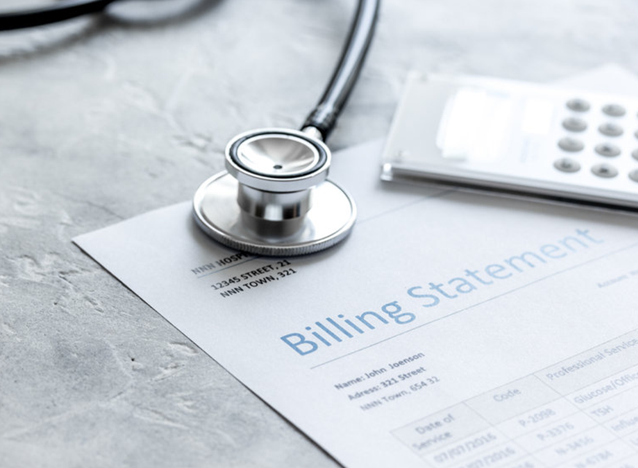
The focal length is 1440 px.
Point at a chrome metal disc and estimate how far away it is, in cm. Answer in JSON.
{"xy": [267, 237], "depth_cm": 39.4}
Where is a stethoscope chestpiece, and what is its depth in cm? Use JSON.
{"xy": [275, 196], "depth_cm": 39.1}
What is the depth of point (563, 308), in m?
0.38
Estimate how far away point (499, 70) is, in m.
0.50
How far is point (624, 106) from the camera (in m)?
0.46
